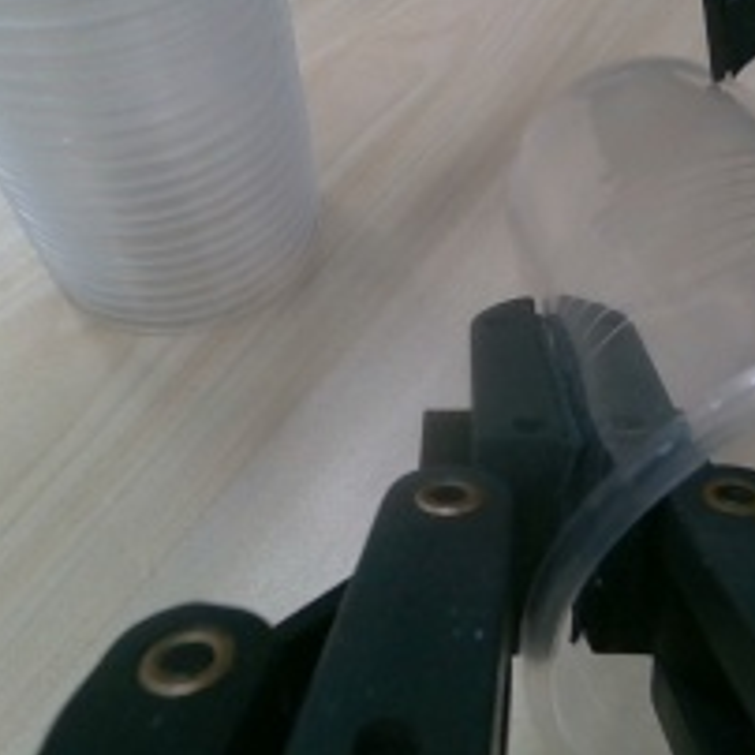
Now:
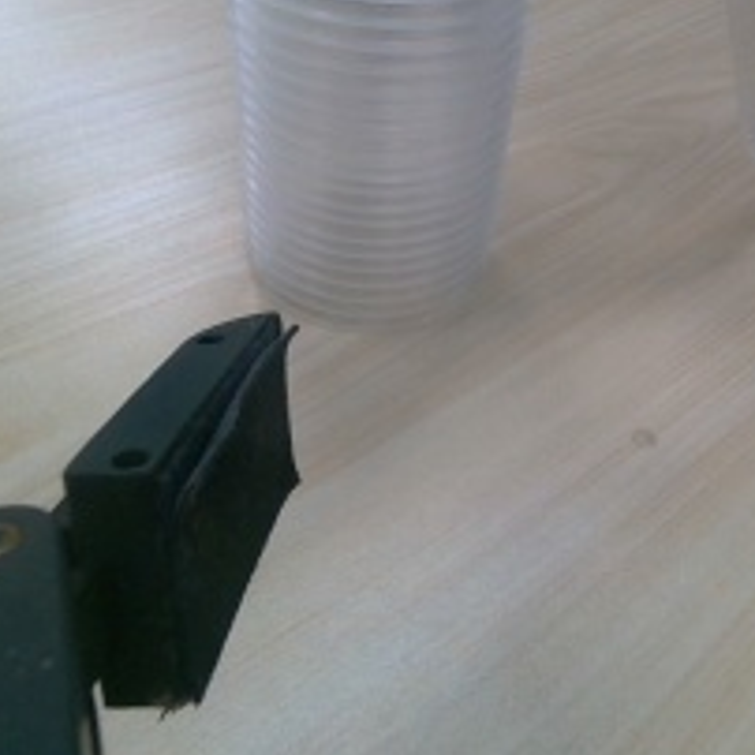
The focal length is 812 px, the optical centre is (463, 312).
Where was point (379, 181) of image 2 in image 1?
[164, 180]
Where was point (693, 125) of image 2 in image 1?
out of view
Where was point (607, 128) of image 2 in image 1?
[419, 1]
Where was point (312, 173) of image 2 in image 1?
[83, 190]
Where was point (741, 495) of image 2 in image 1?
hidden
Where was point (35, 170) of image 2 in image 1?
out of view
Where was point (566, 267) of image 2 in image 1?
[408, 187]
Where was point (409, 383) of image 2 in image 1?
[270, 374]
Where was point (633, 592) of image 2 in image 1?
hidden
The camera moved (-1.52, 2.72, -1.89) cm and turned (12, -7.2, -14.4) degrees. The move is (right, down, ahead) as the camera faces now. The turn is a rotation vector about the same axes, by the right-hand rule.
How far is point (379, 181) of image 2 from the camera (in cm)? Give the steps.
Same point in image 1: (164, 180)
Lens distortion: small
Without the rotation = (164, 180) rotated by (-12, 7.2, 14.4) degrees = (298, 297)
Shift in y = 297 − 181 = 116 px
Pixels from centre = 297 − 312 = -15 px
Depth = (focal length × move down − pixels from centre × move ahead) / shift = (812 × 2.72 − (-15) × (-1.89)) / 116 = (2208.64 − 28.35) / 116 = 2180.29 / 116 = 18.8 cm
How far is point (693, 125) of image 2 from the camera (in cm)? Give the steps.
Same point in image 1: out of view, so can't triangulate
Depth by eye ≈ 32.2 cm
